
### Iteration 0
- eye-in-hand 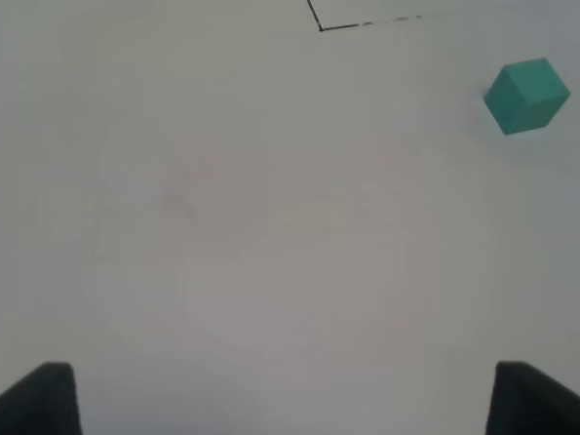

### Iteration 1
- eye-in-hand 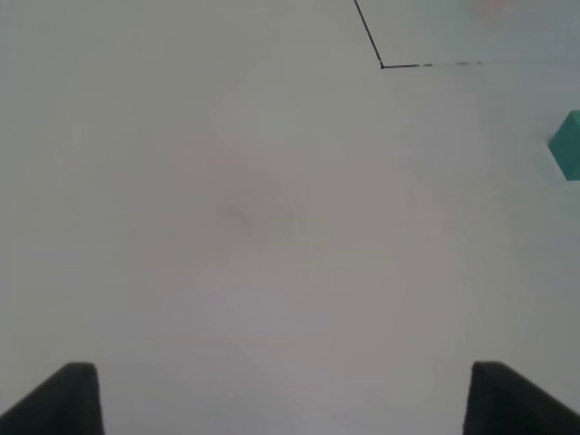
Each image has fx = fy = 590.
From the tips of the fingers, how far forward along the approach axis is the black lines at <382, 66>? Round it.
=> 44 centimeters ahead.
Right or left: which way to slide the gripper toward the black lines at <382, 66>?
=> Should be right.
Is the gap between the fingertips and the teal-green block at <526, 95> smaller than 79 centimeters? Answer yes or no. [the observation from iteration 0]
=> Yes
